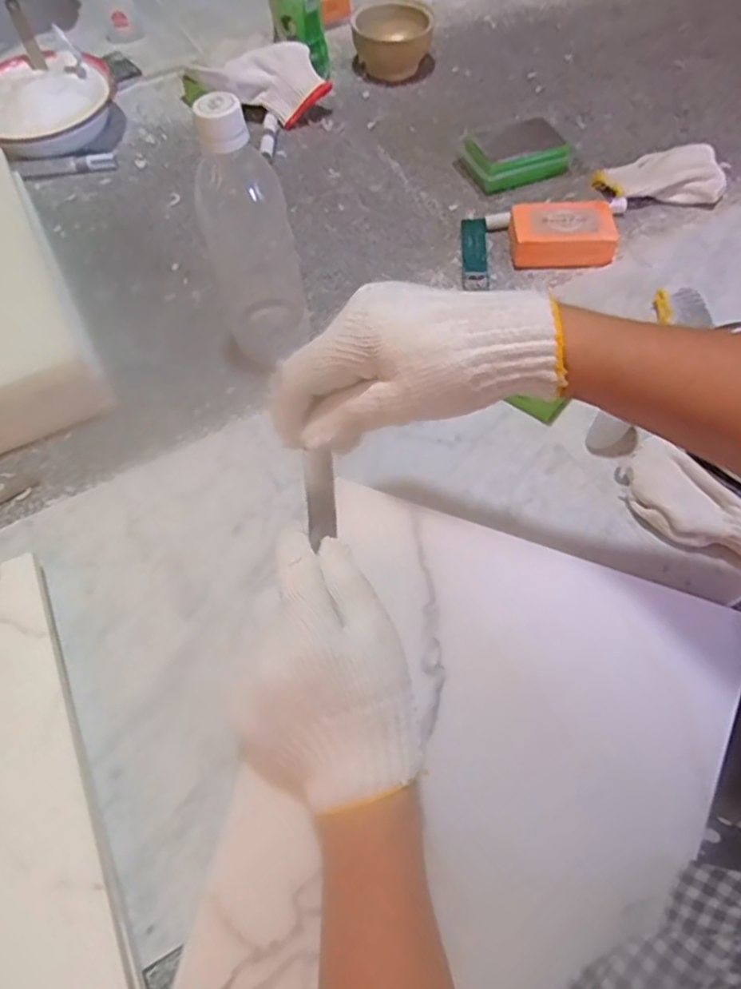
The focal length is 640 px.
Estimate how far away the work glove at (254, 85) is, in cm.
71.6
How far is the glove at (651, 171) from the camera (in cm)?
64.8
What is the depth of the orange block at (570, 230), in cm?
60.7
